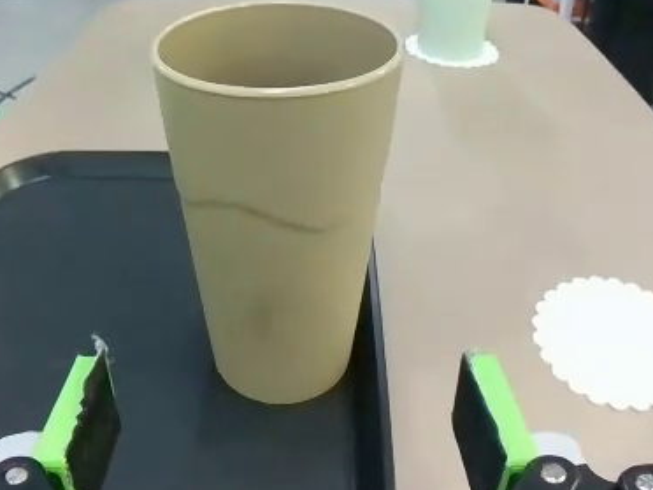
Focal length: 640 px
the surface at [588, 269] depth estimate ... 36.4 cm.
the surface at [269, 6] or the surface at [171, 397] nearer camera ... The surface at [269, 6].
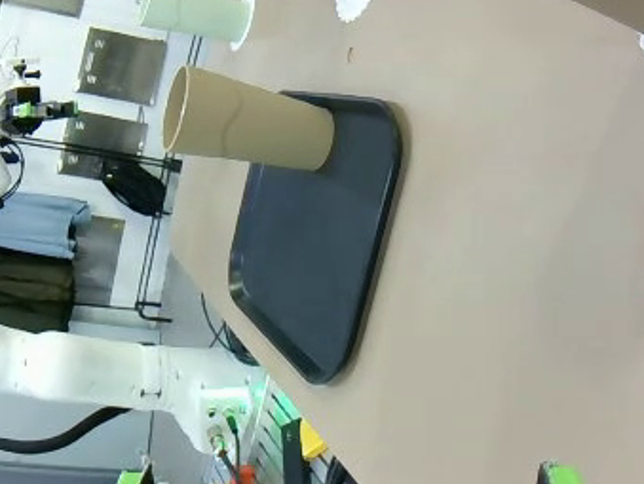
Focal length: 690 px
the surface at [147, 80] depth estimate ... 424.7 cm.
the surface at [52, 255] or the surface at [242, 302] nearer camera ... The surface at [242, 302].
